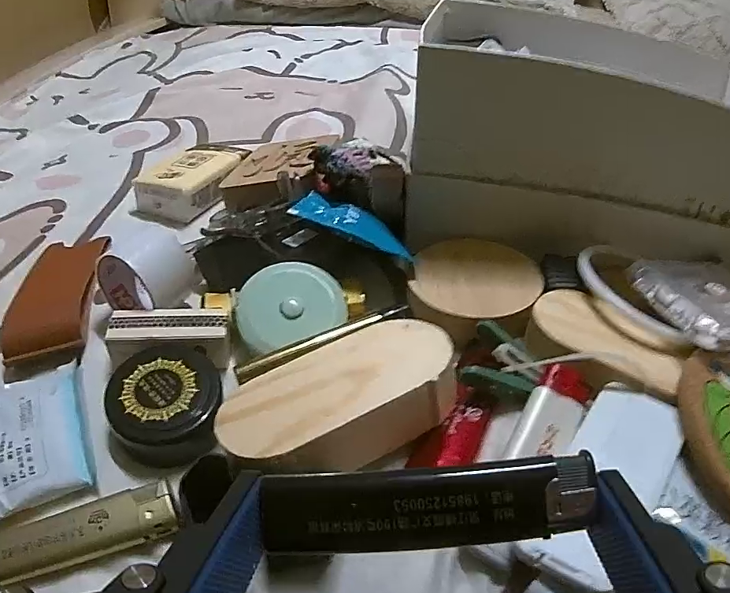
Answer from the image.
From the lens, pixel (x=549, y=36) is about 39.3 centimetres away.
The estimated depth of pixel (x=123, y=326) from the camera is 19.1 centimetres.
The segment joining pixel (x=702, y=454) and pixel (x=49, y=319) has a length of 28.5 centimetres.
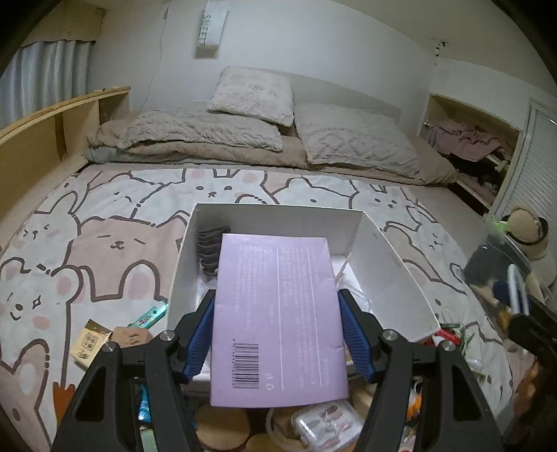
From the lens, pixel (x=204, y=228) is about 34.6 centimetres away.
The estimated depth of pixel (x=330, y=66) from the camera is 90.3 centimetres.
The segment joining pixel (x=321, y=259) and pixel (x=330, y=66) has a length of 130.5 centimetres.
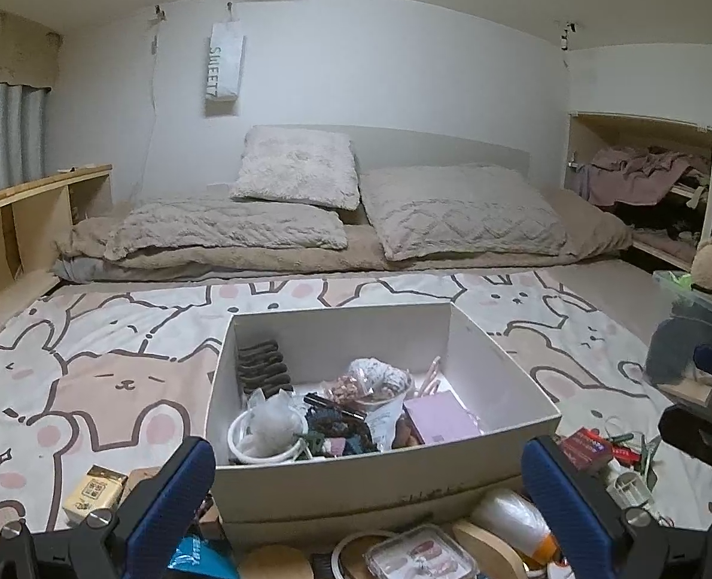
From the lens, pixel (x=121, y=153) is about 112.8 centimetres away.
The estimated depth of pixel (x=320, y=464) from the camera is 23.7 centimetres.
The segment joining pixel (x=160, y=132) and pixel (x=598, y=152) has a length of 183.2 centimetres.
